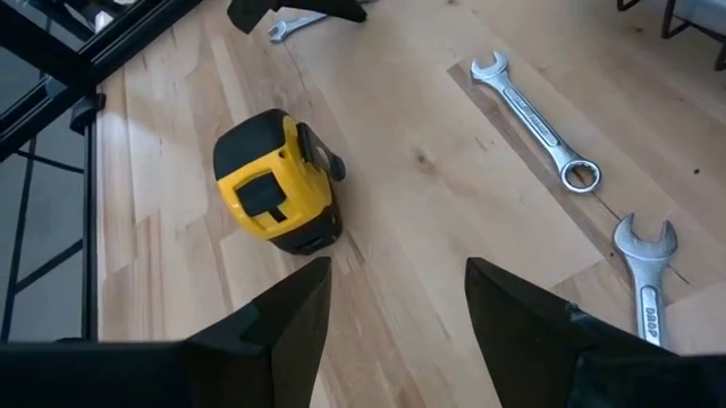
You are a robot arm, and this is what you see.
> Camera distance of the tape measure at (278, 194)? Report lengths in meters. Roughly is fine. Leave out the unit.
0.20
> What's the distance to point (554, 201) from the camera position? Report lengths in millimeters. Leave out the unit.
206
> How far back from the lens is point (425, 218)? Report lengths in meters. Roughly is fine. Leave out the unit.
0.23
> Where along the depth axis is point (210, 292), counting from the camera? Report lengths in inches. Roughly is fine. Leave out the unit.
11
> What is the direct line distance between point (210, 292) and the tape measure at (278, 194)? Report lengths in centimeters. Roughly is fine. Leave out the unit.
13
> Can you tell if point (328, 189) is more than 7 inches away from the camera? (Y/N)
Y
